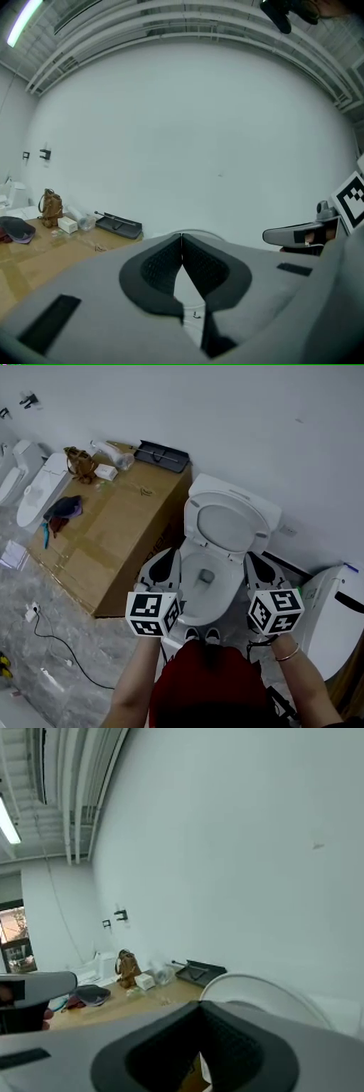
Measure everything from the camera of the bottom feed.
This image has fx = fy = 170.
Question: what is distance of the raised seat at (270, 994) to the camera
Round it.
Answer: 0.24m.

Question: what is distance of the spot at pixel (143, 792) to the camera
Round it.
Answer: 1.01m.

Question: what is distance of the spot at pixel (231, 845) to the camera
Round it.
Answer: 0.53m.

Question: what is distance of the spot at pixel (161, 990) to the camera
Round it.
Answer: 0.72m.

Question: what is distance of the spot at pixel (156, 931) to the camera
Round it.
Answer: 1.14m.

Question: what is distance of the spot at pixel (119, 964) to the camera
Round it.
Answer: 0.89m.

